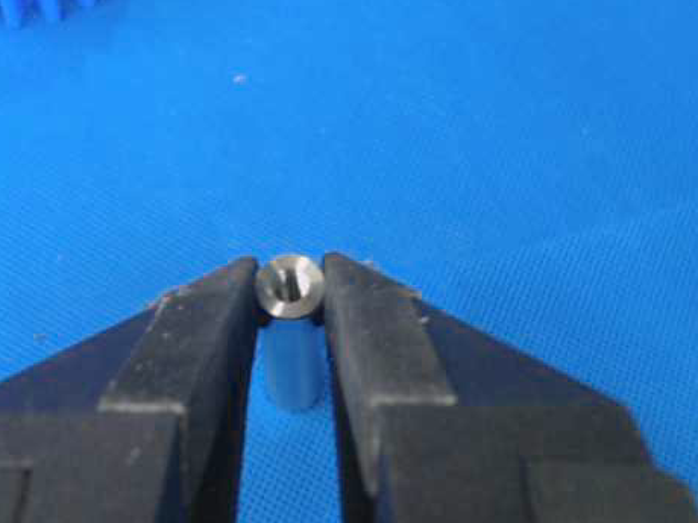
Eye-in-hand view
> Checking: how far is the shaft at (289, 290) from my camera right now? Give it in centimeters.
Roughly 15.7 cm
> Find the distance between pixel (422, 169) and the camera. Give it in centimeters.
Roughly 22.8 cm
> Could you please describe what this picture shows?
Two dark gripper fingers are positioned on either side of a small, shiny metallic cylinder above a textured blue surface, with part of another blue object in the top-left corner.
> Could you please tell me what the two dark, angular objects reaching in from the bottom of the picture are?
They are the fingers of a gripper.
